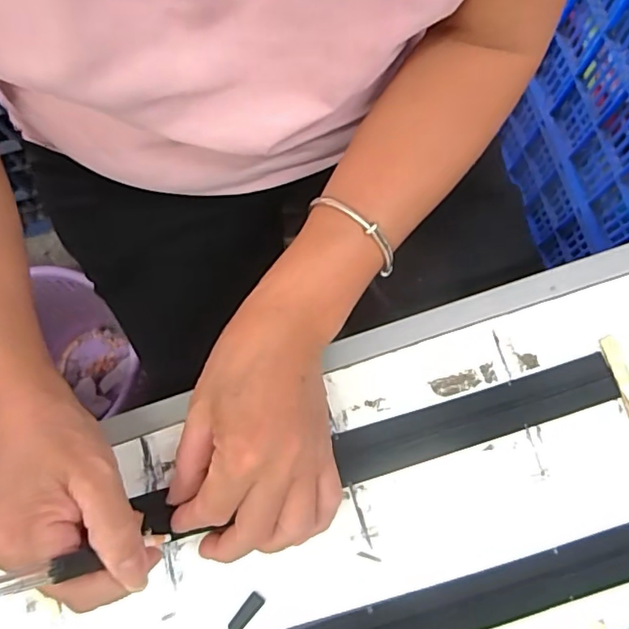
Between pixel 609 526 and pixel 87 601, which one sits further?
pixel 609 526

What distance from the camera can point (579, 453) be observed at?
32.7cm

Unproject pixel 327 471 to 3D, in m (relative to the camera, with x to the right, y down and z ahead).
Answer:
(0.008, 0.088, 0.306)

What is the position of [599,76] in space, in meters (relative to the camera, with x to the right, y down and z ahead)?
(0.382, -0.317, 0.715)

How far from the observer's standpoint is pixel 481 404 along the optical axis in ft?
1.11

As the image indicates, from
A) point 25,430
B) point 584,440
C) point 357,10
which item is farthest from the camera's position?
point 584,440

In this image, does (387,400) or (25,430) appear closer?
(25,430)

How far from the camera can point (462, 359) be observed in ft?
1.13

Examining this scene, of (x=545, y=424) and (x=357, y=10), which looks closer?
(x=357, y=10)

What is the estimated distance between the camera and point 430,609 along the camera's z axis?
0.31 meters

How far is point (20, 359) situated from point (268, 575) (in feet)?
0.61

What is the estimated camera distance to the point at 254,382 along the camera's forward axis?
28.6 centimetres

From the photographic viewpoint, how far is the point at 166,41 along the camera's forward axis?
0.901ft

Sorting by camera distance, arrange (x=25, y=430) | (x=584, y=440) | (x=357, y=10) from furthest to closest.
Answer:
(x=584, y=440) → (x=25, y=430) → (x=357, y=10)

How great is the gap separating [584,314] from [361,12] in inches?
8.88

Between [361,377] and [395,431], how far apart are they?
0.130 ft

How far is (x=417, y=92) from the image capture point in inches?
12.57

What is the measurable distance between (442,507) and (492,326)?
4.62 inches

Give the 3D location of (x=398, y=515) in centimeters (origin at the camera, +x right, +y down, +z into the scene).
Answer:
(5.1, 12.1, 32.6)

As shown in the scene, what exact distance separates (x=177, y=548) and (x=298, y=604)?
3.05 inches

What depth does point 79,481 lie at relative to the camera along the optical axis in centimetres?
28.2

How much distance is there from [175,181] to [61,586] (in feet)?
0.87

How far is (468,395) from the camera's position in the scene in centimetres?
33.9
